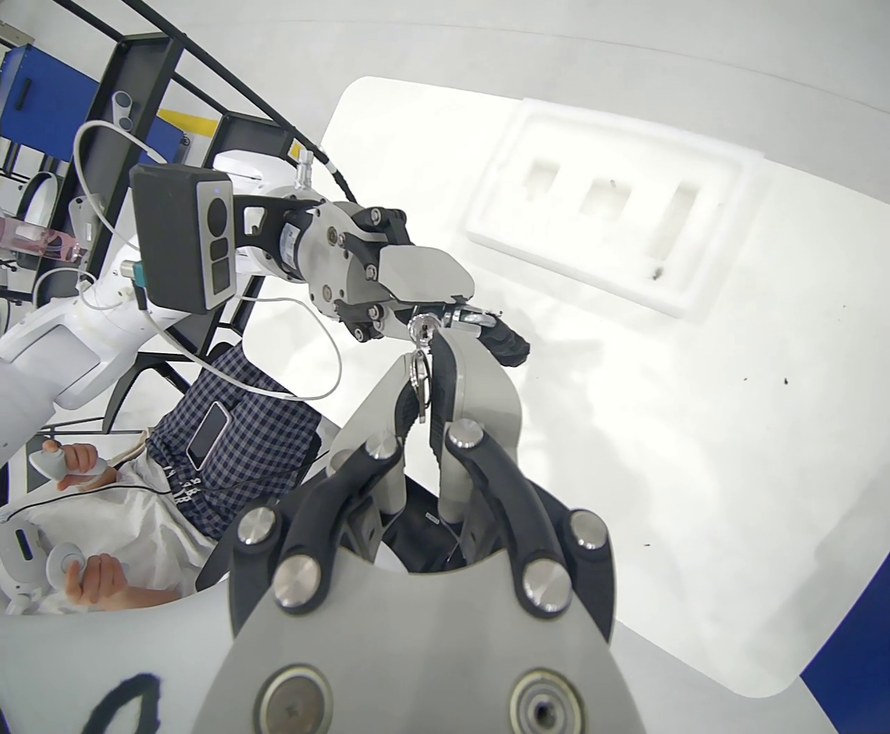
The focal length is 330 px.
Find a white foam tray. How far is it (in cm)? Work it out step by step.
Pixel: (628, 207)
Opposite edges: (495, 152), (729, 239)
Apparent size = √((729 - 495)² + (239 - 152)²) = 250 px
Actual size ≈ 32.1 cm
Depth = focal length · actual size / apparent size = 330 · 32.1 / 250 = 42.4 cm
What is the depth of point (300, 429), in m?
0.747
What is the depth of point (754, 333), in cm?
37.1
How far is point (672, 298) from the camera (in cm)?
37.3
